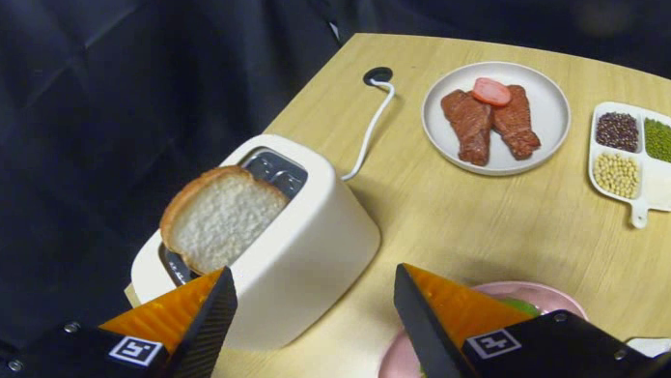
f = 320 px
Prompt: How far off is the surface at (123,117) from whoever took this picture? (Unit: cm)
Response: 69.1 cm

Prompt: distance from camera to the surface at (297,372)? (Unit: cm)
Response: 31.2 cm

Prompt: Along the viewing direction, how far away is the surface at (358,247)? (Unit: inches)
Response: 12.2 in

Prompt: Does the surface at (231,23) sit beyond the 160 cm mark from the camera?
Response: No

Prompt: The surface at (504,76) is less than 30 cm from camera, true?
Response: No

